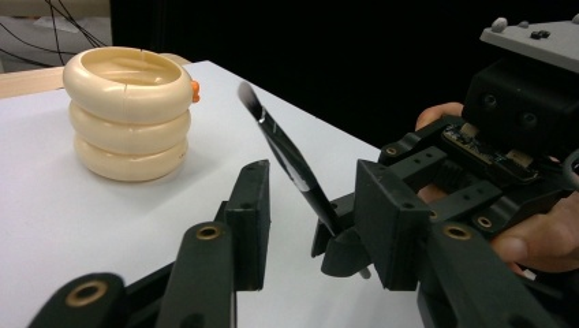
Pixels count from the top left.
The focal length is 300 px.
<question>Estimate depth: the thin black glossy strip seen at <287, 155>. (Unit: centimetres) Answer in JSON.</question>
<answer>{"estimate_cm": 8.2}</answer>
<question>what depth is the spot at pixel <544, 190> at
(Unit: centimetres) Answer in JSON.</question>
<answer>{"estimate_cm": 13.9}</answer>
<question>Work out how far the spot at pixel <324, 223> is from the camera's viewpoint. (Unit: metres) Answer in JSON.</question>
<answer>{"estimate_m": 0.113}</answer>
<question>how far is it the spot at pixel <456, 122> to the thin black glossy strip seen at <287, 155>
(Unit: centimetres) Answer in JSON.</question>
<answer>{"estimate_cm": 14.6}</answer>
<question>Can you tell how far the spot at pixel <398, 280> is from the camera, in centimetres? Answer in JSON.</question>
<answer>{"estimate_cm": 8.0}</answer>
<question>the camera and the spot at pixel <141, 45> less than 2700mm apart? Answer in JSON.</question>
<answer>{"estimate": true}</answer>
